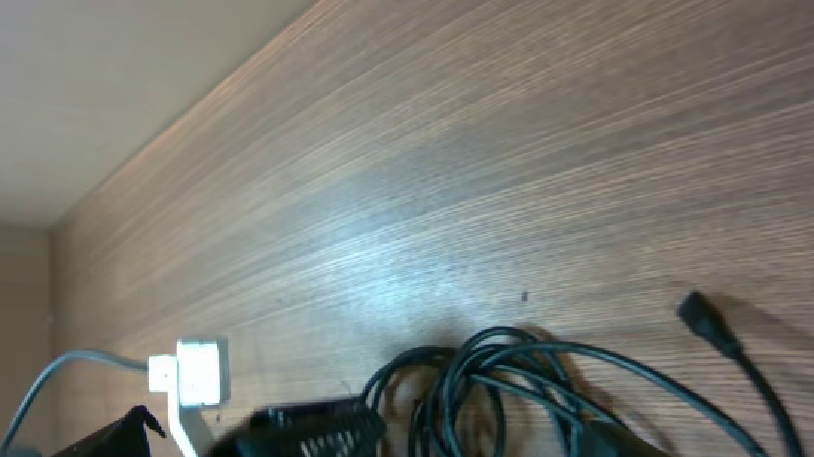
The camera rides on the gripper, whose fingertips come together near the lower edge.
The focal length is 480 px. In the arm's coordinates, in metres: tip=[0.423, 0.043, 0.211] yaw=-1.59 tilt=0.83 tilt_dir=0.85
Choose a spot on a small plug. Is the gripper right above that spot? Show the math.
Small plug: pixel (697, 311)
Where the gripper would land: (626, 353)
Error right in the image ≈ 0.034 m
Error up in the image ≈ 0.024 m
Image right, in the arm's axes = (cos(yaw), sin(yaw)) = (cos(-1.59), sin(-1.59)) = (-0.019, -1.000)
Image up, in the arm's axes = (-sin(yaw), cos(yaw)) = (1.000, -0.019)
Move = error right × image right + error up × image up = 0.034 × (-0.019, -1.000) + 0.024 × (1.000, -0.019) = (0.023, -0.034) m
Goal = tip + move = (0.423, 0.043) + (0.023, -0.034) = (0.446, 0.009) m
Length of the move = √(0.023² + (-0.034)²) = 0.041 m
Lined up (within 0.02 m)? 0.041 ≥ 0.02, so no
